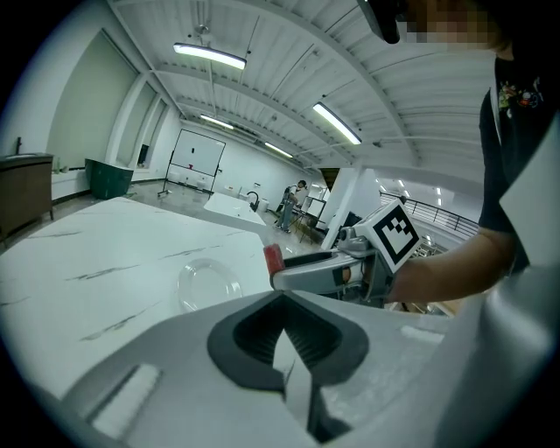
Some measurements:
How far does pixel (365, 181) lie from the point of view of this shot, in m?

3.872 metres

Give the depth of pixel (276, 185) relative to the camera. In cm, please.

518.4 centimetres

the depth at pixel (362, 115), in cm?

178.4 centimetres

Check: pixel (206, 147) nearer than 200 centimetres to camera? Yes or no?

no

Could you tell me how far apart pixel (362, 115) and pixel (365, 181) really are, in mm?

2534 millimetres

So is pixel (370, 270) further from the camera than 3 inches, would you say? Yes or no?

yes

